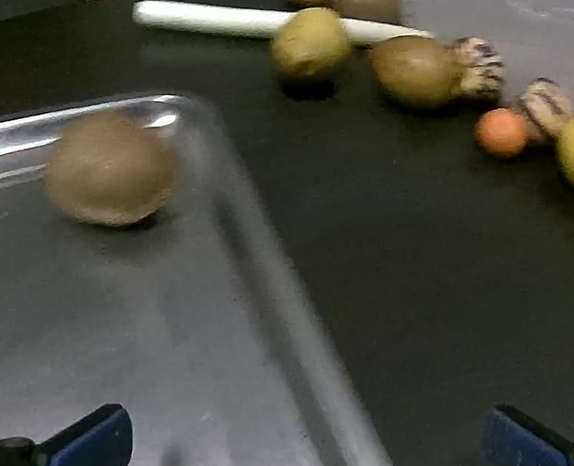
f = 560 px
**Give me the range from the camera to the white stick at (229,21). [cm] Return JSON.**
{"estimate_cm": 42.8}

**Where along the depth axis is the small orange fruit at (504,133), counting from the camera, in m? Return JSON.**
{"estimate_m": 0.338}

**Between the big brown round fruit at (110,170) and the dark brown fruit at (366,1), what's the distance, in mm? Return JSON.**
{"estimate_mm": 304}

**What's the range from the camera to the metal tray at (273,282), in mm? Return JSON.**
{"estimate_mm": 238}

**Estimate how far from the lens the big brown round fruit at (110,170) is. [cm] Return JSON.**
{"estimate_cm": 24.5}

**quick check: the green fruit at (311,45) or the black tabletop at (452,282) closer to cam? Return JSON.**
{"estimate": "black tabletop"}

